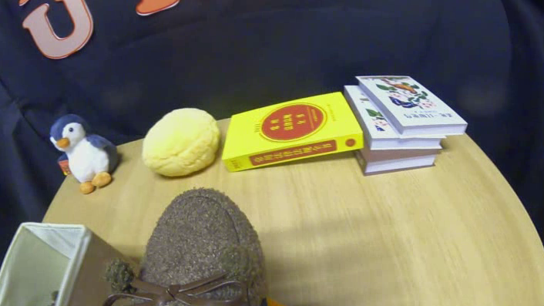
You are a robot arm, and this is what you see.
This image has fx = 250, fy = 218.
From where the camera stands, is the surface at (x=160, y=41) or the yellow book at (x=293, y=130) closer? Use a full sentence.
Comparing the surface at (x=160, y=41) and the yellow book at (x=293, y=130), the smaller distance from the camera belongs to the yellow book at (x=293, y=130).
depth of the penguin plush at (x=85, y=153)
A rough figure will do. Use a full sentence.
Looking through the camera, the penguin plush at (x=85, y=153) is about 499 mm away.
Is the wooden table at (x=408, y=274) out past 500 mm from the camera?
No
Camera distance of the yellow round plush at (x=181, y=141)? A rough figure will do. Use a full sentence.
The depth of the yellow round plush at (x=181, y=141) is 458 mm.
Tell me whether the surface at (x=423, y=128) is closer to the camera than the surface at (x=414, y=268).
No
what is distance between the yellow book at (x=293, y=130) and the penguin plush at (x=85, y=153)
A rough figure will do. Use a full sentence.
The distance separating the yellow book at (x=293, y=130) and the penguin plush at (x=85, y=153) is roughly 492 mm.
